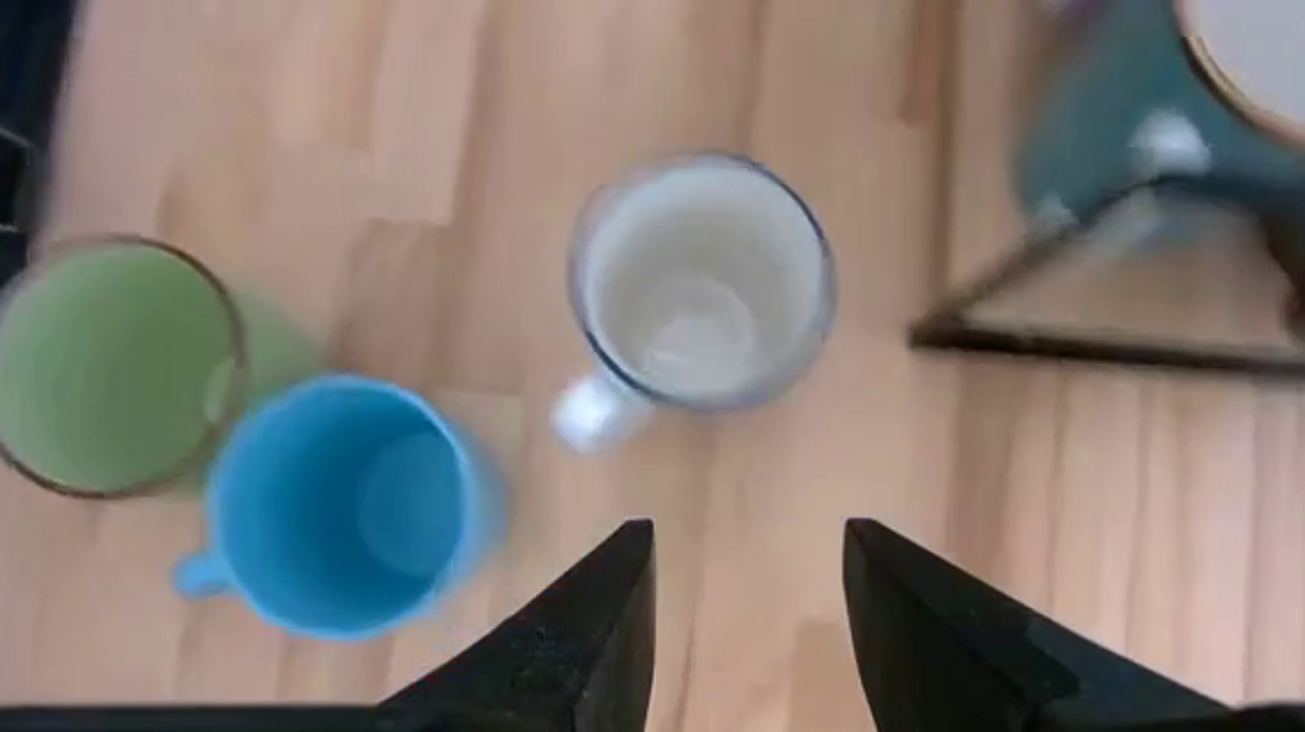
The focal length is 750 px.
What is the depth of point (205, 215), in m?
0.355
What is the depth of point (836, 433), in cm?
35.1
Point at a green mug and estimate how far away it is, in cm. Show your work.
Position in the image: (132, 353)
Endpoints: (27, 269), (213, 454)
Apparent span = sqrt((213 - 27)**2 + (454 - 269)**2) = 262 px
Physical span ~ 9.0 cm
Depth = focal length * physical span / apparent span = 750 * 9.0 / 262 = 25.8 cm
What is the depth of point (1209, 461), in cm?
35.3
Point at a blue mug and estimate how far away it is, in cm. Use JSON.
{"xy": [353, 484], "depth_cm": 33.1}
